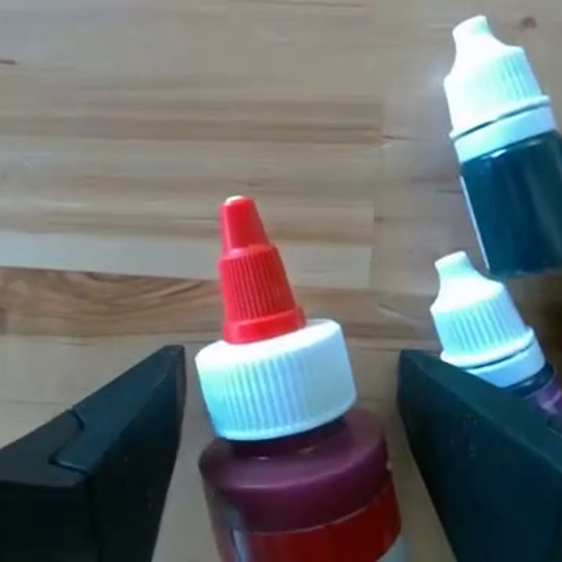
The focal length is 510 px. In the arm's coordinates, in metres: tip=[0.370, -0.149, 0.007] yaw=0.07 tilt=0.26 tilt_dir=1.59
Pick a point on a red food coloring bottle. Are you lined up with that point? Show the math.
Red food coloring bottle: pixel (283, 455)
Spot straight below the gripper: (301, 372)
Offset right in the image ~ -0.006 m
Offset up in the image ~ -0.009 m
Image right, in the arm's axes = (cos(yaw), sin(yaw)) = (cos(0.07), sin(0.07)) = (0.998, 0.070)
Image up, in the arm's axes = (-sin(yaw), cos(yaw)) = (-0.070, 0.998)
Move = offset right * image right + offset up * image up = -0.006 * (0.998, 0.070) + (-0.009) * (-0.070, 0.998) = (-0.005, -0.009) m
Target = tip + move = (0.370, -0.149) + (-0.005, -0.009) = (0.365, -0.158) m
Distance to move = sqrt((-0.005)**2 + (-0.009)**2) = 0.010 m
Lined up (within 0.02 m)? 0.010 < 0.02, so yes
